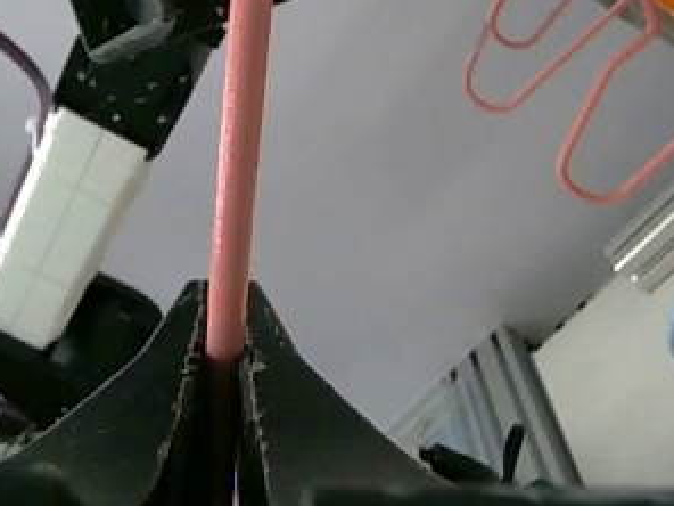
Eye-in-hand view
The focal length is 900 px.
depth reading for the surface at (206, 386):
3.8 in
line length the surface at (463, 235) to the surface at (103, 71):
22.0 in
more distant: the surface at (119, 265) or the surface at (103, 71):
The surface at (119, 265)
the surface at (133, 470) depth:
2.9 in
